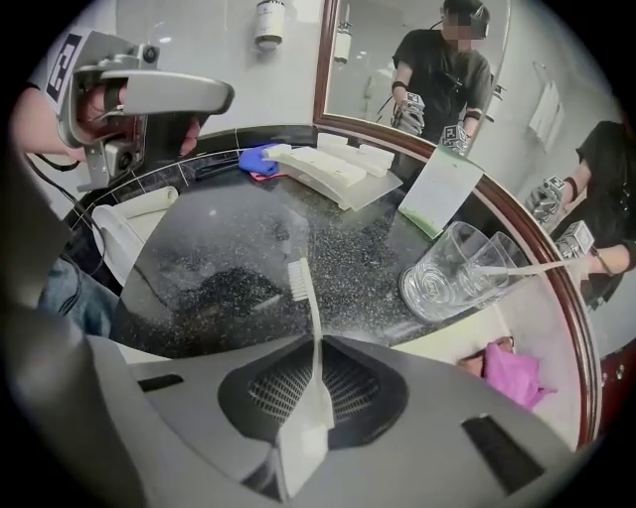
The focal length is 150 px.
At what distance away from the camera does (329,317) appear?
149 mm

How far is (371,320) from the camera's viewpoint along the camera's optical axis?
14.8 centimetres

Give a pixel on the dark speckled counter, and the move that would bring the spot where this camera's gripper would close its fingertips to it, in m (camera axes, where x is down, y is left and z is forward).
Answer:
(228, 247), offset (-0.068, 0.122, 0.084)

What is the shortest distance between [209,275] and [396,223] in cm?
30.2

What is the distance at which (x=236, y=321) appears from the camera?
0.447 feet

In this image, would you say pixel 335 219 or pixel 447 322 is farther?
pixel 335 219

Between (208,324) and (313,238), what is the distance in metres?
0.169

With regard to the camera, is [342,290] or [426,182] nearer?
[342,290]

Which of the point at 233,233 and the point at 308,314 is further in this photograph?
the point at 233,233

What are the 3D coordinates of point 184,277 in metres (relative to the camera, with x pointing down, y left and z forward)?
(0.025, 0.178, 0.157)

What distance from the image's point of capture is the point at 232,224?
218 millimetres

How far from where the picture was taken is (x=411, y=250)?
215 mm

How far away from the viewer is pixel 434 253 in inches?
4.91

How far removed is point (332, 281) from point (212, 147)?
0.536 meters

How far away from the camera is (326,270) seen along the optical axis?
182mm

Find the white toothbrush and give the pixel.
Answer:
(320, 397)

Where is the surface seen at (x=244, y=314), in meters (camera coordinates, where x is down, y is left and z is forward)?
(0.059, 0.078, 0.142)

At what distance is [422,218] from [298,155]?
0.920 ft

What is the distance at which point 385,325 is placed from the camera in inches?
5.73
